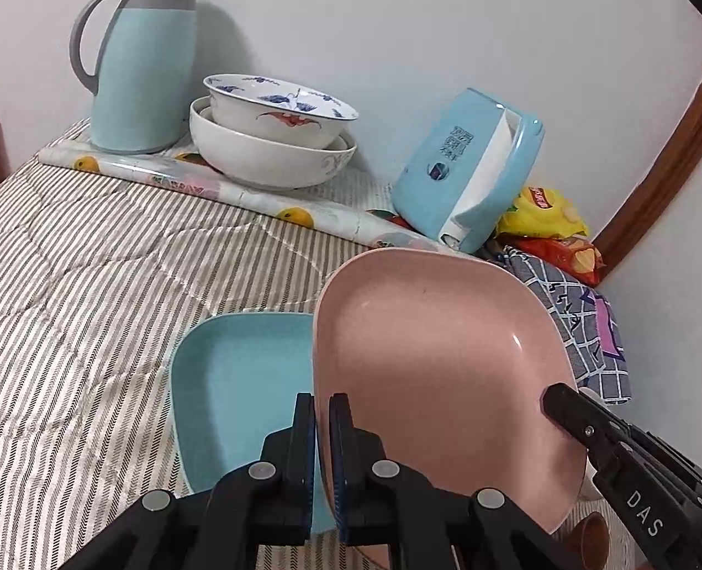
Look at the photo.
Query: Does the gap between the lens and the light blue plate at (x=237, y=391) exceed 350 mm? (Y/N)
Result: N
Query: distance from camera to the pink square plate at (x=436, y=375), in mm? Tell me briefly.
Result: 163 mm.
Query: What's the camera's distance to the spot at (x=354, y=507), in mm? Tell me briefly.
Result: That's 66 mm.
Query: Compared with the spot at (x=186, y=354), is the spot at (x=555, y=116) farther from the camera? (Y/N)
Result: Y
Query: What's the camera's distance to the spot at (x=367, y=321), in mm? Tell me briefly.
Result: Approximately 165 mm.
